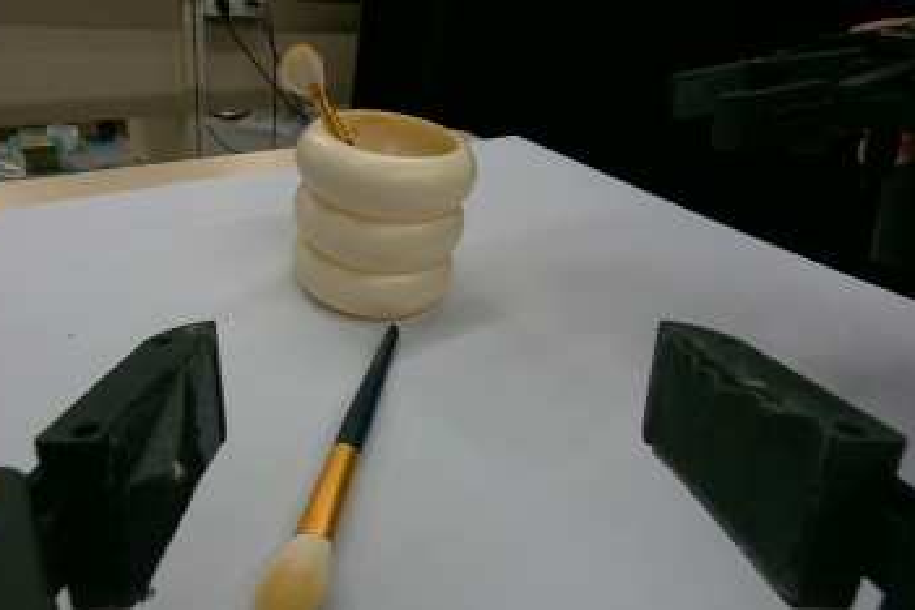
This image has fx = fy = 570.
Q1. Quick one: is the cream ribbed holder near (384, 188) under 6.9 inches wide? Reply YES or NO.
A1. YES

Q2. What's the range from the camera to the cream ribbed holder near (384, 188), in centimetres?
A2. 28.6 centimetres from the camera.

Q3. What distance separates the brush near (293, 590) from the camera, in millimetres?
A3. Roughly 184 millimetres.

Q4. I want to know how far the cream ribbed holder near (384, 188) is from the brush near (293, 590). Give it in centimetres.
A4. 18.6 centimetres or so.

